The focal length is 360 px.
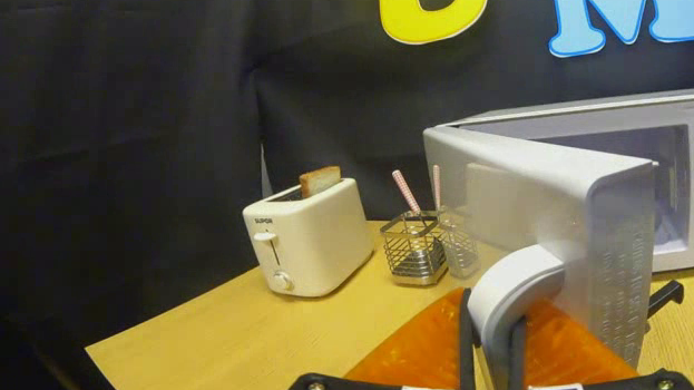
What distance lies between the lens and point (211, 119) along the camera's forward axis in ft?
3.10

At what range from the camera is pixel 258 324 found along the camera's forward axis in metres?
0.48

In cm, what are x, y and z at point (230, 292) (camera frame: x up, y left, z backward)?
(-19.7, 22.3, -61.4)

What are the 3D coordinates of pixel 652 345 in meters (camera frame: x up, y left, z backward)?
(-0.177, -0.251, -0.221)

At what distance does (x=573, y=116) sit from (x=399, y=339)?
1.030 ft

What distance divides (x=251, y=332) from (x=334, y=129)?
61.7 centimetres

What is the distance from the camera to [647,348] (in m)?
0.22

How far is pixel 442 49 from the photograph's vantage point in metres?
0.69

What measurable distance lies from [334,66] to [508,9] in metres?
0.45

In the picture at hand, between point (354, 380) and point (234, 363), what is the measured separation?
1.267 ft

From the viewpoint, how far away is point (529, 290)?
10.8 centimetres

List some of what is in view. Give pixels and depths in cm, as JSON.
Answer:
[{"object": "orange mat", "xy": [424, 347], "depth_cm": 10.2}, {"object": "wooden table", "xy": [236, 358], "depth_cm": 40.1}, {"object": "white toaster", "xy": [309, 236], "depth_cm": 51.6}]

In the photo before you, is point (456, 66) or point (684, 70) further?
point (456, 66)

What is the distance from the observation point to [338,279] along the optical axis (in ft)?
1.81

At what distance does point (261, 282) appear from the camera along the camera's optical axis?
0.64m

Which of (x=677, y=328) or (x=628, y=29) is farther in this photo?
(x=628, y=29)

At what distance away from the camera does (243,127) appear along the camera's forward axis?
102.2 cm

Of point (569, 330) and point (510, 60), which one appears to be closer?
point (569, 330)
